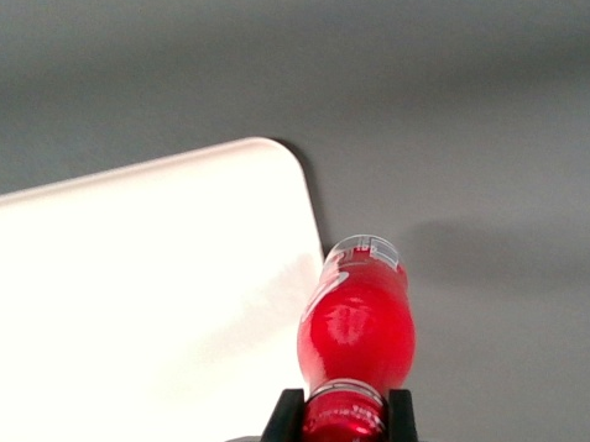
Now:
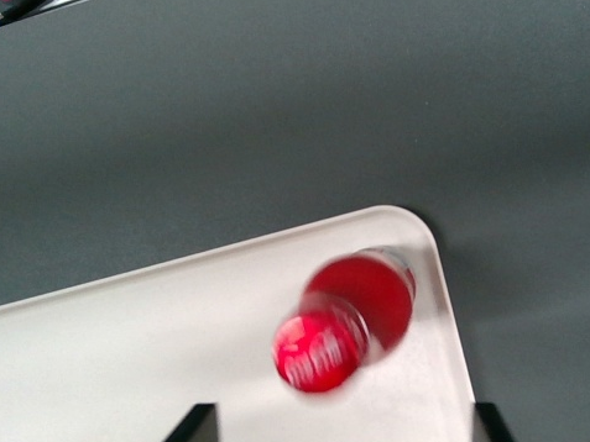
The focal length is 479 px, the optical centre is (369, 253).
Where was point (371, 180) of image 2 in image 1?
[249, 114]
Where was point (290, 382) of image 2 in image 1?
moved
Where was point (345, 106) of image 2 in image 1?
[226, 46]
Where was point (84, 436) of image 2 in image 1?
[15, 322]
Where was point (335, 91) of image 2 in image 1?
[217, 32]
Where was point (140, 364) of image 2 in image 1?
[58, 264]
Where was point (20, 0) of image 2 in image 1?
out of view
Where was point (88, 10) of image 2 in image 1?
out of view
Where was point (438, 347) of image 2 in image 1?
[304, 257]
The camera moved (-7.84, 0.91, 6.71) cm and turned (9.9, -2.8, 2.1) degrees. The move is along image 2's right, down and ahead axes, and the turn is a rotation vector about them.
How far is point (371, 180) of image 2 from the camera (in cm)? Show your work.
Match in image 1: (249, 114)
Lens distortion: small
With the camera's turn undone = (249, 114) rotated by (-9.9, 2.8, -2.1) degrees = (274, 205)
Disparity in x = 274 - 371 = -97 px
Pixels from centre = 274 - 369 = -95 px
Depth = (focal length * move right - pixels from centre * move ahead) / disparity = (479 * (-7.84) - (-95) * 6.71) / (-97) = (-3755.36 - (-637.45)) / (-97) = -3117.91 / (-97) = 32.1 cm
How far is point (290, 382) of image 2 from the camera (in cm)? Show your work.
Match in image 1: it moved, so can't triangulate
Estimated depth ≈ 15.4 cm
